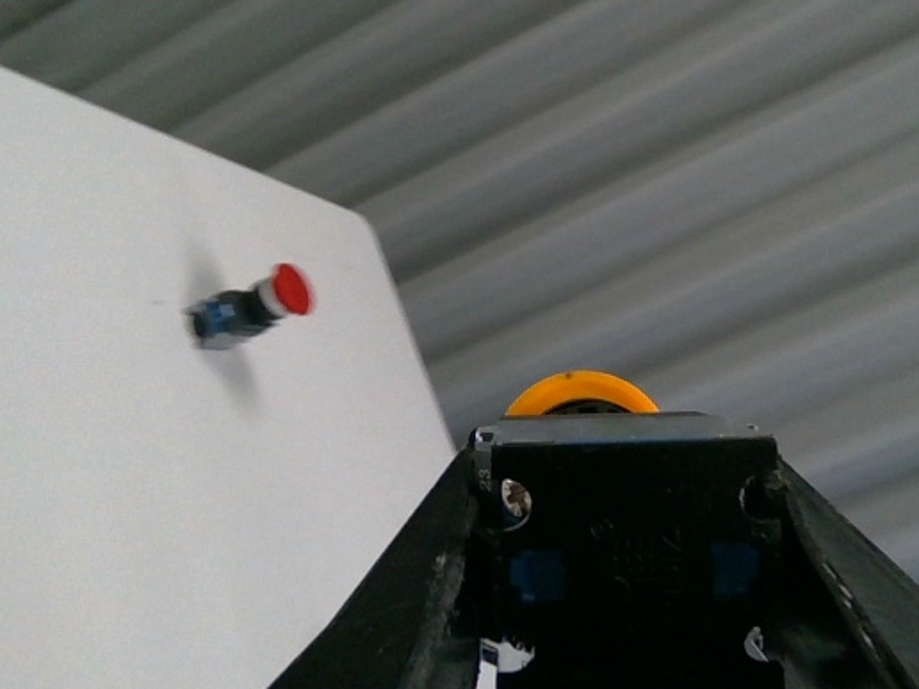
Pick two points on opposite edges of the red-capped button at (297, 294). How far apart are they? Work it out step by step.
Physical size ≈ 3.3 cm
Edges: (276, 273), (310, 307)
Size in pixels = √((310 - 276)² + (307 - 273)²) = 48 px
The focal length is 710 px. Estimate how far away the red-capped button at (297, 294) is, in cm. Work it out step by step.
Distance = focal length · physical size / size in pixels = 710 · 3.3 / 48 = 48.8 cm
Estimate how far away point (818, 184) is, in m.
0.91
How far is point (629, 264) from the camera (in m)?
0.96
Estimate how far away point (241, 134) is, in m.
1.06
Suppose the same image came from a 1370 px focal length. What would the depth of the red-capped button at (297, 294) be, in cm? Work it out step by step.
Distance = focal length · physical size / size in pixels = 1370 · 3.3 / 48 = 94.2 cm
